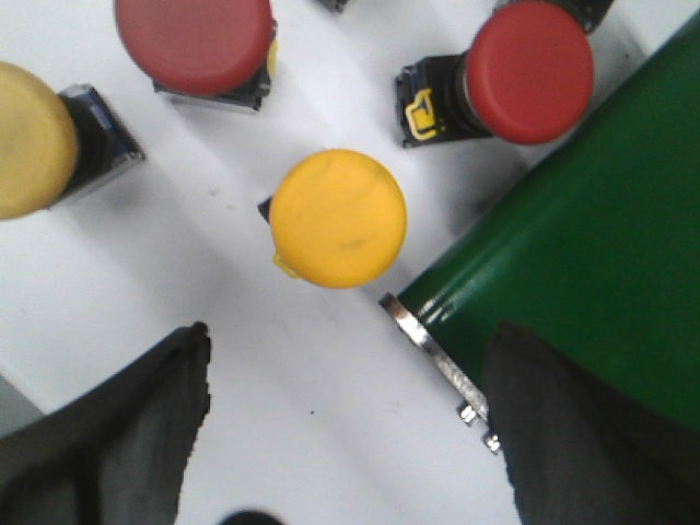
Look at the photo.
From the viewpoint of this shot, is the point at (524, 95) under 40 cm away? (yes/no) yes
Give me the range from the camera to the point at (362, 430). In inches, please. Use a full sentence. The point at (362, 430) lies at roughly 9.2 in from the camera.
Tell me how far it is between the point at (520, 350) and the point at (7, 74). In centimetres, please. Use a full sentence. The distance from the point at (520, 350) to the point at (7, 74) is 13.2 cm.
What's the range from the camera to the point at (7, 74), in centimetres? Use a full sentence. The distance from the camera to the point at (7, 74) is 12.8 cm.
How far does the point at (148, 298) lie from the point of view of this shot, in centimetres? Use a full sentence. The range from the camera to the point at (148, 298) is 21.2 cm.
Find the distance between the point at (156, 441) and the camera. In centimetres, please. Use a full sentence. In camera coordinates, the point at (156, 441) has a depth of 9.1 cm.
